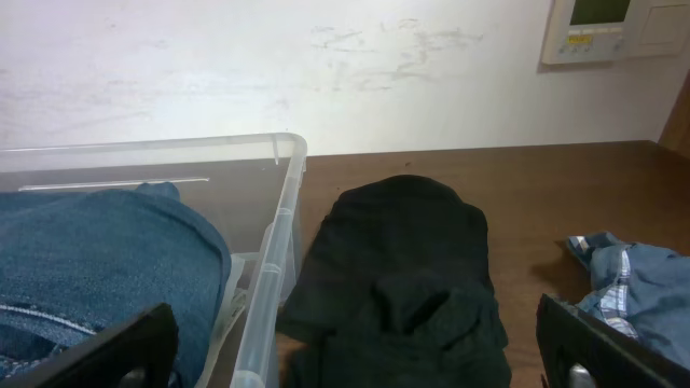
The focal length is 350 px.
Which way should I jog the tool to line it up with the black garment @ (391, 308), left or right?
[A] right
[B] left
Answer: A
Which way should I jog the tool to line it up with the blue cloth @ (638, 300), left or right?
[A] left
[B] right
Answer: B
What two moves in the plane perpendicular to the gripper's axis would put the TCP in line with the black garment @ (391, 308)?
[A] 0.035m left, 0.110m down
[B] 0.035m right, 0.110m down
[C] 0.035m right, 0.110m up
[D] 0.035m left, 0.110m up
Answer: B
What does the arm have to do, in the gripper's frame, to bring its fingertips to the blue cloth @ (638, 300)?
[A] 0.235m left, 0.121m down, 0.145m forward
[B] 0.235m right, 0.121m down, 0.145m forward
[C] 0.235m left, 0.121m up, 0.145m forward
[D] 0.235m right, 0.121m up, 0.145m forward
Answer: B
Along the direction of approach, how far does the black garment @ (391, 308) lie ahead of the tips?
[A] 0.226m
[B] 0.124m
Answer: B
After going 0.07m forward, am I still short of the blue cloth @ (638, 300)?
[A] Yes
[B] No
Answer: A
